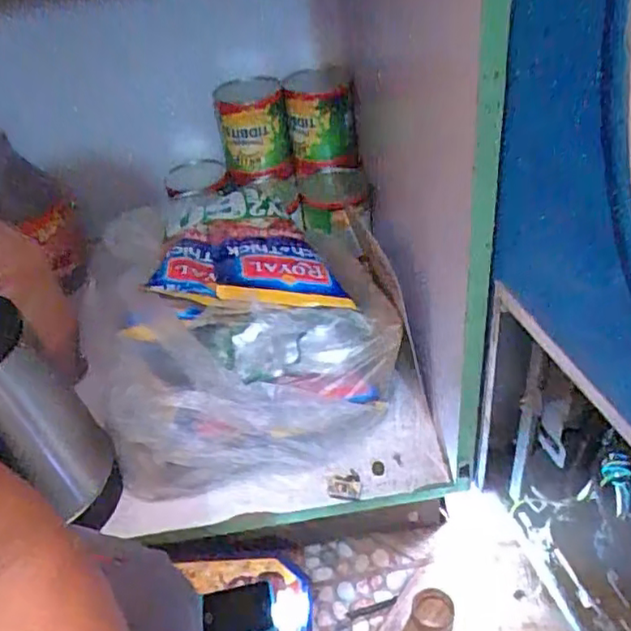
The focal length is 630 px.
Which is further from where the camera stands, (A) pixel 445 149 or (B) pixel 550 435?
(A) pixel 445 149

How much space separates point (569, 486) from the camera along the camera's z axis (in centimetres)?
59.4

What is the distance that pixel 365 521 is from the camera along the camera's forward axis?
72.3cm

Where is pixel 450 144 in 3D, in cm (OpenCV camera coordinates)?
(20.3, -25.6, 94.2)

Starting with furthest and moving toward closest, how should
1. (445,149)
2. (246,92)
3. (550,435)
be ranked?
(246,92) → (445,149) → (550,435)

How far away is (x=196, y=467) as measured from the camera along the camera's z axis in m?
0.631

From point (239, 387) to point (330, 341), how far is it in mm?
120

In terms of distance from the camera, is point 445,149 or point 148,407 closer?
point 148,407

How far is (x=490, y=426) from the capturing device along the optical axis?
1.908 ft

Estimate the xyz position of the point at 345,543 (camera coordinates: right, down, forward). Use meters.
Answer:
(0.035, 0.261, 0.718)

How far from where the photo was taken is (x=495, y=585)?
26.16 inches

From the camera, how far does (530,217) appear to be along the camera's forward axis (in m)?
0.445

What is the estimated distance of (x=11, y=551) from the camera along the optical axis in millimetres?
284

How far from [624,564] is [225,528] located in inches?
14.73

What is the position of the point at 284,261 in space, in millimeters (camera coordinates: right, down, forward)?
(-35, -60, 703)

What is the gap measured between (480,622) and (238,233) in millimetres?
512

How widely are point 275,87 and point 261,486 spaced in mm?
609

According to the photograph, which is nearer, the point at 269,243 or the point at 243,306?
the point at 243,306

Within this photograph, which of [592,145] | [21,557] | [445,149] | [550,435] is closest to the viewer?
[21,557]

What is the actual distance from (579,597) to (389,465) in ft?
0.690

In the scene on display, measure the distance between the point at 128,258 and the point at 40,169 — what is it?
0.390 meters

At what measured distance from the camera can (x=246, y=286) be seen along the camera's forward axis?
659 millimetres

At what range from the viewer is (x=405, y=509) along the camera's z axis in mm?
718
